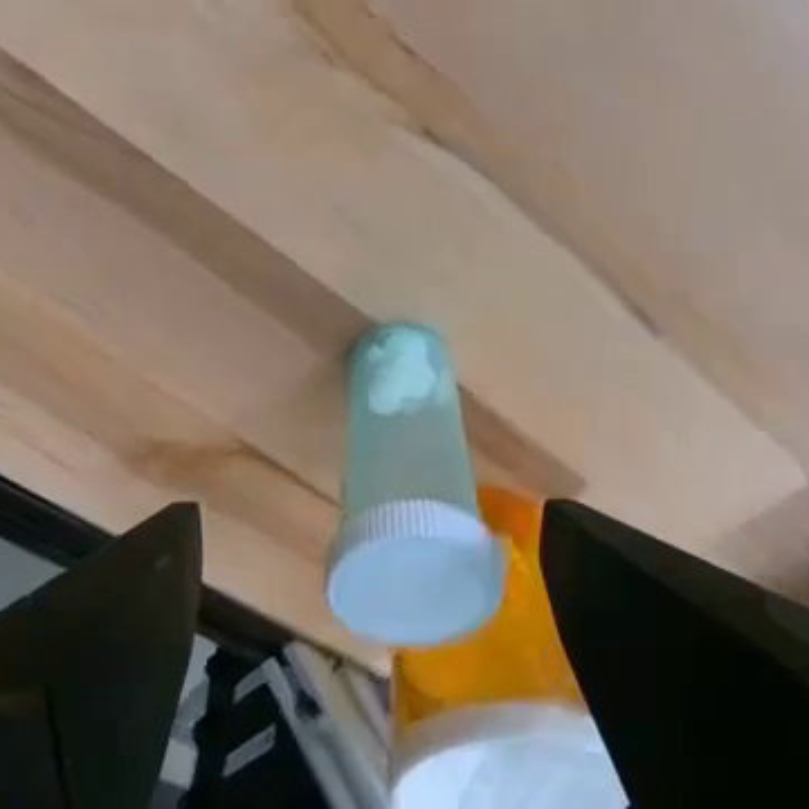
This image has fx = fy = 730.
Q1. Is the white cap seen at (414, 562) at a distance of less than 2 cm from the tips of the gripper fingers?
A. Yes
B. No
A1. A

